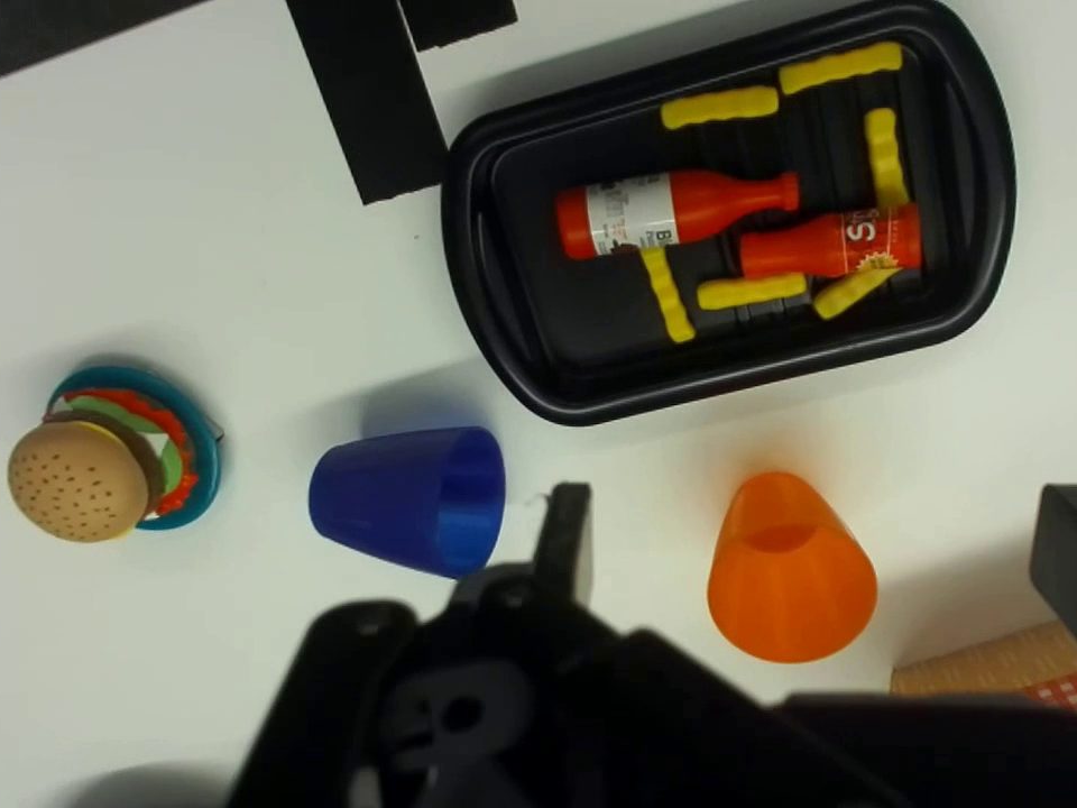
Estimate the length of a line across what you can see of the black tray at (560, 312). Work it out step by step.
Actual span ≈ 25.9 cm
Edge pixels: (456, 298), (1009, 142)
Apparent span = √((1009 - 456)² + (298 - 142)²) = 575 px
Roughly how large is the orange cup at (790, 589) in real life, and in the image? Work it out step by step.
Actual span ≈ 8.7 cm
Edge pixels: (728, 508), (837, 650)
Apparent span = √((837 - 728)² + (650 - 508)²) = 179 px
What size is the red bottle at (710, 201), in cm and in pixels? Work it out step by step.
Actual span ≈ 11.1 cm
Edge pixels: (559, 226), (798, 187)
Apparent span = √((798 - 559)² + (226 - 187)²) = 242 px
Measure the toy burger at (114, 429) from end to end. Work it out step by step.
Actual span ≈ 8.8 cm
Edge pixels: (114, 367), (114, 538)
Apparent span = 538 - 367 = 171 px
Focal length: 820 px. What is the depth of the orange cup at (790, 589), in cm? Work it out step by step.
Distance = focal length × actual span / apparent span = 820 × 8.7 / 179 = 39.9 cm
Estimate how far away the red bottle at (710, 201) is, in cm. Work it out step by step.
Distance = focal length × actual span / apparent span = 820 × 11.1 / 242 = 37.6 cm
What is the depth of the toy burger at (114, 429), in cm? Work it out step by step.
Distance = focal length × actual span / apparent span = 820 × 8.8 / 171 = 42.2 cm
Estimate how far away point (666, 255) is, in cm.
40.0
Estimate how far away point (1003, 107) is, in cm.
35.7
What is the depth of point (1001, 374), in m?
0.42
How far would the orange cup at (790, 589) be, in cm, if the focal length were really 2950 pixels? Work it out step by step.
Distance = focal length × actual span / apparent span = 2950 × 8.7 / 179 = 143.4 cm
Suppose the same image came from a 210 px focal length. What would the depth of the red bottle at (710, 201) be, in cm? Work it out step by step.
Distance = focal length × actual span / apparent span = 210 × 11.1 / 242 = 9.6 cm
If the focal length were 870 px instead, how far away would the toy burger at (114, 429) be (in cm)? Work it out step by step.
Distance = focal length × actual span / apparent span = 870 × 8.8 / 171 = 44.8 cm
